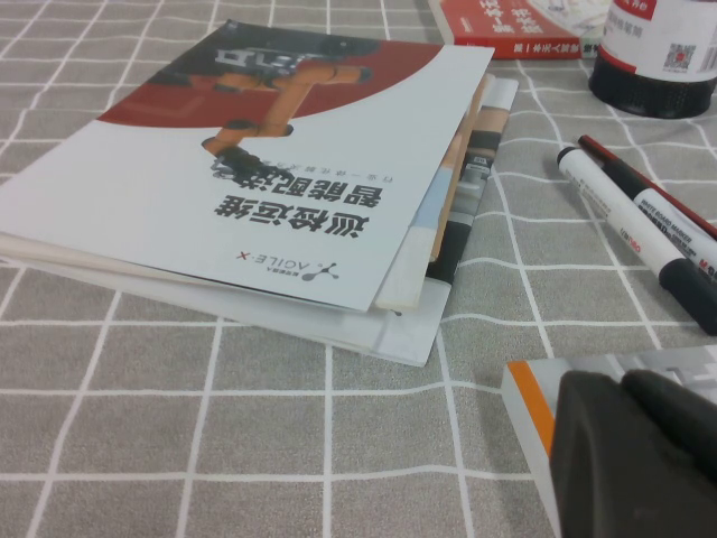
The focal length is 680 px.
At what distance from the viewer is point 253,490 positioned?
0.240 metres

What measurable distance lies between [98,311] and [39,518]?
10.1cm

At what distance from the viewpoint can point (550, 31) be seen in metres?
0.518

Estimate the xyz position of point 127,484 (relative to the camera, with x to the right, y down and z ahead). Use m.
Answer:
(-0.079, 0.073, 0.242)

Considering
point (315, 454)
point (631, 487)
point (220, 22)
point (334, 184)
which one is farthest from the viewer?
point (220, 22)

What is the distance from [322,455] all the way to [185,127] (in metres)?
0.236

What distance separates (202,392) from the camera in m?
0.273

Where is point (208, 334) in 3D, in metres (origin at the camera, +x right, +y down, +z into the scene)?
(-0.062, 0.025, 0.297)

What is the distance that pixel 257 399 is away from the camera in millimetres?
271

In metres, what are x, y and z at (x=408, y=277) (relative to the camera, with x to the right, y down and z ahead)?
(0.025, 0.000, 0.301)

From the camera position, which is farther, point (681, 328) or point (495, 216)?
point (495, 216)

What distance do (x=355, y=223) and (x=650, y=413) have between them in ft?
0.794

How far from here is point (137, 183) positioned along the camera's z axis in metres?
0.361

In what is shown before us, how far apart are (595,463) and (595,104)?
42.5 cm

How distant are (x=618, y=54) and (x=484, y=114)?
96 millimetres

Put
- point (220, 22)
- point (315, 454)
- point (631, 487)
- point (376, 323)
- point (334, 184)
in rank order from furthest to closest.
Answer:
point (220, 22)
point (334, 184)
point (376, 323)
point (315, 454)
point (631, 487)

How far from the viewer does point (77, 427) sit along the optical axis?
26.0cm

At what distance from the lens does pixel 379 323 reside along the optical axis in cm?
29.7

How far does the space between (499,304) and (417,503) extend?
4.37 inches

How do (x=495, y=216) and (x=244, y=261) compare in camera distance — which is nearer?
(x=244, y=261)

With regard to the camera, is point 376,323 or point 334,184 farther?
point 334,184

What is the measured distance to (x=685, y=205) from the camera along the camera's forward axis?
1.228ft

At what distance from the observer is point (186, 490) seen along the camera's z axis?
0.240 meters
